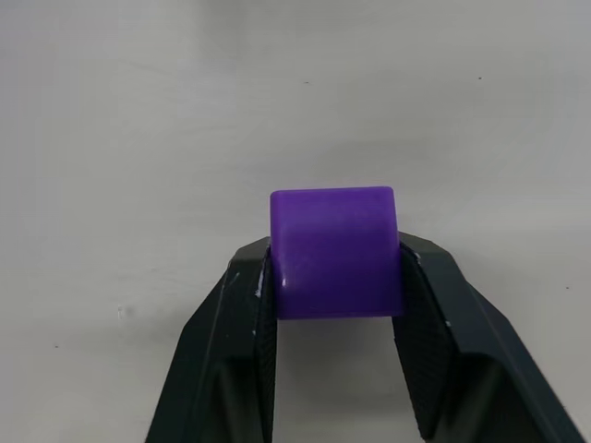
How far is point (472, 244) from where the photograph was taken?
0.335ft

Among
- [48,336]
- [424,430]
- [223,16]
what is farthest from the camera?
[223,16]

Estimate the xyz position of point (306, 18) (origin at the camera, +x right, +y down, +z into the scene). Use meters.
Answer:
(0.004, -0.068, 0.122)

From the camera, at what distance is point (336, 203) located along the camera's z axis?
0.270 feet

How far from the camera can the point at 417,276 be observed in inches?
2.77

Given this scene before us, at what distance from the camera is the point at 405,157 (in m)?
0.110

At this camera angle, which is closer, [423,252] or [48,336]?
[423,252]

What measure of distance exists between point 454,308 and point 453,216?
0.050 meters

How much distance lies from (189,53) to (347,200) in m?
0.078

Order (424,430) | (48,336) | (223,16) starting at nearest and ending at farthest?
(424,430)
(48,336)
(223,16)

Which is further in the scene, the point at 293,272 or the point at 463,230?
the point at 463,230

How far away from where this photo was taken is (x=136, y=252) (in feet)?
0.339

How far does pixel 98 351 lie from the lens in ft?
0.317

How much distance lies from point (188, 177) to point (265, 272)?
49mm

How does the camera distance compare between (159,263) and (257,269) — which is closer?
(257,269)

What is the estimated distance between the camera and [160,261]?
0.337ft

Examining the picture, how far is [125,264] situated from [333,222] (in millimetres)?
62

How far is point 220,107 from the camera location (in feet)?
0.375

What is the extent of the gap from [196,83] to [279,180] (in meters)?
0.043

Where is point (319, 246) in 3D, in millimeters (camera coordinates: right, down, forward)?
(5, 6, 79)

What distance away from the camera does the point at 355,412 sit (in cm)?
7.6

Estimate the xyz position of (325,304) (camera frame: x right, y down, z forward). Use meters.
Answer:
(0.006, 0.018, 0.076)

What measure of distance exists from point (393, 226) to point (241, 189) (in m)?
0.047
